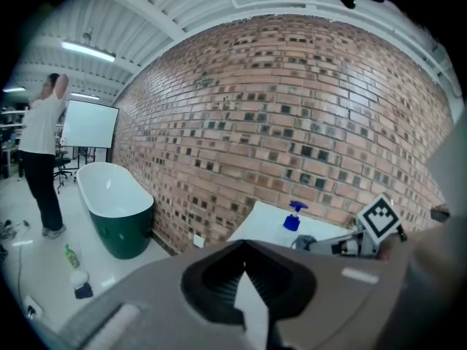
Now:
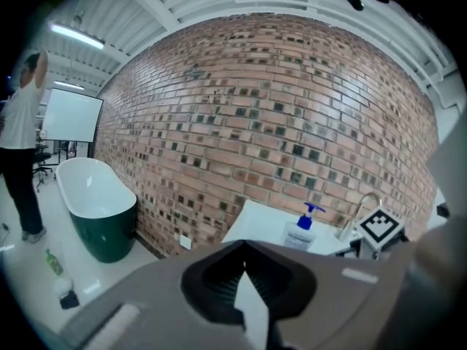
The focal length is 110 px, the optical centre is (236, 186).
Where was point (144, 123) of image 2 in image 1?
[160, 130]
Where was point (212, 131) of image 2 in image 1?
[223, 136]
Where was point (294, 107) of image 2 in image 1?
[301, 108]
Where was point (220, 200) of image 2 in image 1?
[231, 201]
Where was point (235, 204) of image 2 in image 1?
[246, 205]
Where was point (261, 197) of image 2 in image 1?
[271, 198]
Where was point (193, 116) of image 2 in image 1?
[204, 123]
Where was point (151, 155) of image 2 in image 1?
[168, 160]
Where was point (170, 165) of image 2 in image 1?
[185, 169]
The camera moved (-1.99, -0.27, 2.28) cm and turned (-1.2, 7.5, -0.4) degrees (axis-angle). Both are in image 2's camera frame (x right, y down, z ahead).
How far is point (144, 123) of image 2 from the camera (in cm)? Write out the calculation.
In image 1: (160, 130)
Lens distortion: too large to triangulate
Depth ≈ 64.9 cm
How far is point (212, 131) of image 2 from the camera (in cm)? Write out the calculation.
In image 1: (223, 136)
Lens distortion: too large to triangulate
Depth ≈ 52.3 cm
